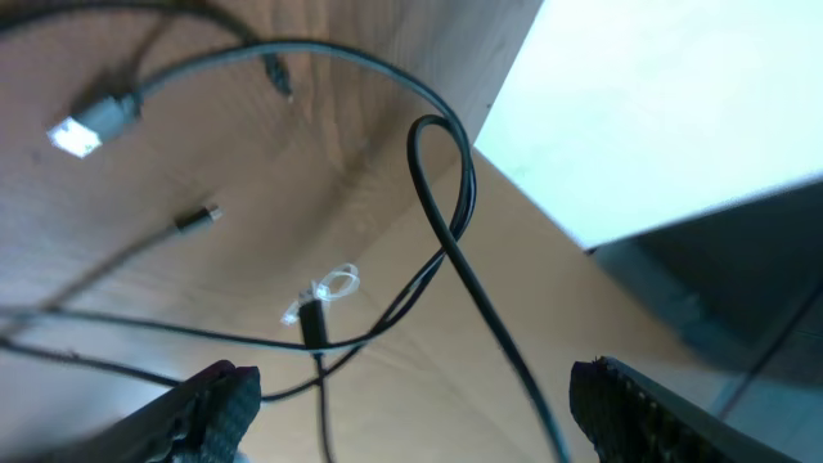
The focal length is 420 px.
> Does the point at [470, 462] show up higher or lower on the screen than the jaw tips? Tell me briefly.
In the image, the point at [470, 462] appears lower than the jaw tips.
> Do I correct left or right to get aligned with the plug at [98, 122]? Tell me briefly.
Hmm, left.
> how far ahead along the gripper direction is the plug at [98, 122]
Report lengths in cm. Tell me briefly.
The plug at [98, 122]: 10.1cm.
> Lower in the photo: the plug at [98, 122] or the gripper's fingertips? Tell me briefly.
The gripper's fingertips are lower in the photo.
